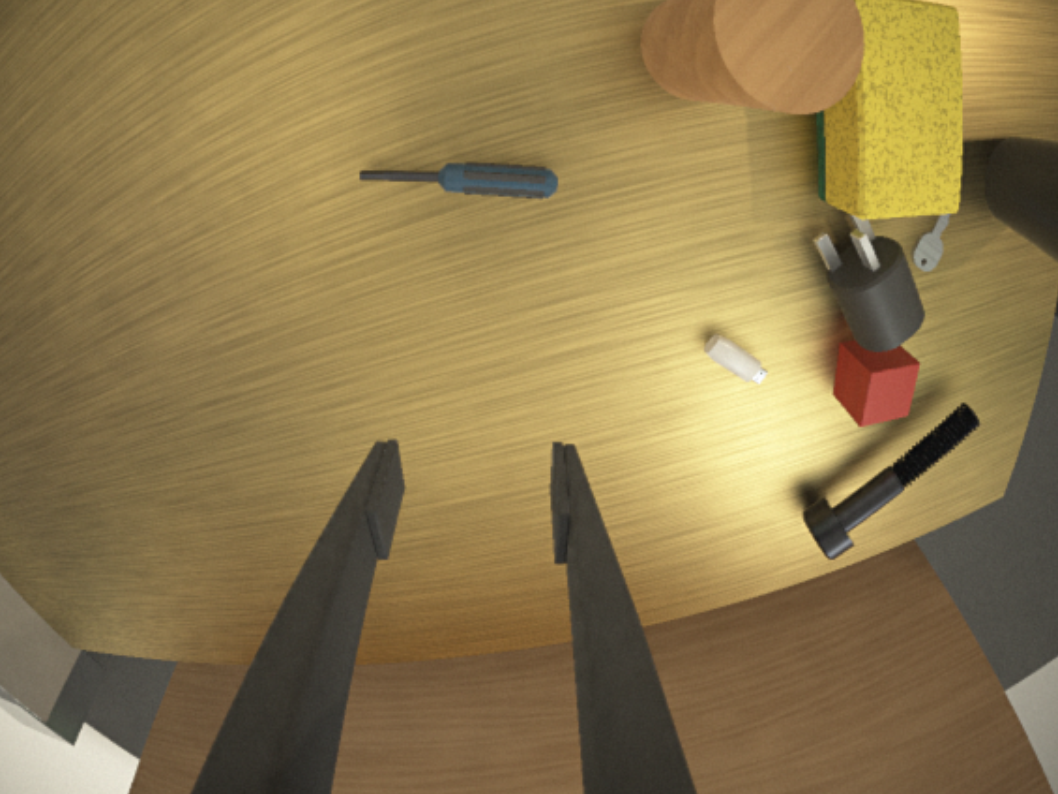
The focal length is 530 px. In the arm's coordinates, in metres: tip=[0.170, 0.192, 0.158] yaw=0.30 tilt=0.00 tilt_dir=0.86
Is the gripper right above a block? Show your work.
Block: at (875, 382)
Going straight down, the gripper lands at: (495, 286)
Gap right in the picture ≈ 0.179 m
Gap up in the picture ≈ -0.030 m
Picture right, in the arm's axes = (cos(yaw), sin(yaw)) = (cos(0.30), sin(0.30)) = (0.955, 0.296)
Picture up, in the arm's axes = (-sin(yaw), cos(yaw)) = (-0.296, 0.955)
Move = gap right × picture right + gap up × picture up = 0.179 × (0.955, 0.296) + (-0.030) × (-0.296, 0.955) = (0.180, 0.024) m
New position = tip + move = (0.170, 0.192) + (0.180, 0.024) = (0.350, 0.216) m
Length of the move = √(0.180² + 0.024²) = 0.182 m
Lined up (within 0.02 m)? 0.182 ≥ 0.02, so no
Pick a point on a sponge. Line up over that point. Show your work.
Sponge: at (897, 115)
Going straight down, the gripper lands at: (495, 286)
Gap right in the picture ≈ 0.154 m
Gap up in the picture ≈ 0.092 m
Picture right, in the arm's axes = (cos(yaw), sin(yaw)) = (cos(0.30), sin(0.30)) = (0.955, 0.296)
Picture up, in the arm's axes = (-sin(yaw), cos(yaw)) = (-0.296, 0.955)
Move = gap right × picture right + gap up × picture up = 0.154 × (0.955, 0.296) + 0.092 × (-0.296, 0.955) = (0.120, 0.133) m
New position = tip + move = (0.170, 0.192) + (0.120, 0.133) = (0.290, 0.325) m
Length of the move = √(0.120² + 0.133²) = 0.179 m
Lined up already (within 0.02 m)? 0.179 ≥ 0.02, so no
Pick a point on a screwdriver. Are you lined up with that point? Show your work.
Screwdriver: at (478, 178)
Going straight down, the gripper lands at: (495, 286)
Gap right in the picture ≈ -0.005 m
Gap up in the picture ≈ 0.048 m
Picture right, in the arm's axes = (cos(yaw), sin(yaw)) = (cos(0.30), sin(0.30)) = (0.955, 0.296)
Picture up, in the arm's axes = (-sin(yaw), cos(yaw)) = (-0.296, 0.955)
Move = gap right × picture right + gap up × picture up = -0.005 × (0.955, 0.296) + 0.048 × (-0.296, 0.955) = (-0.019, 0.044) m
New position = tip + move = (0.170, 0.192) + (-0.019, 0.044) = (0.151, 0.236) m
Length of the move = √((-0.019)² + 0.044²) = 0.048 m
Lined up (within 0.02 m)? 0.048 ≥ 0.02, so no
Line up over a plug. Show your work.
Plug: at (734, 358)
Going straight down, the gripper lands at: (495, 286)
Gap right in the picture ≈ 0.111 m
Gap up in the picture ≈ -0.030 m
Picture right, in the arm's axes = (cos(yaw), sin(yaw)) = (cos(0.30), sin(0.30)) = (0.955, 0.296)
Picture up, in the arm's axes = (-sin(yaw), cos(yaw)) = (-0.296, 0.955)
Move = gap right × picture right + gap up × picture up = 0.111 × (0.955, 0.296) + (-0.030) × (-0.296, 0.955) = (0.115, 0.004) m
New position = tip + move = (0.170, 0.192) + (0.115, 0.004) = (0.285, 0.196) m
Length of the move = √(0.115² + 0.004²) = 0.115 m
Lined up already (within 0.02 m)? 0.115 ≥ 0.02, so no
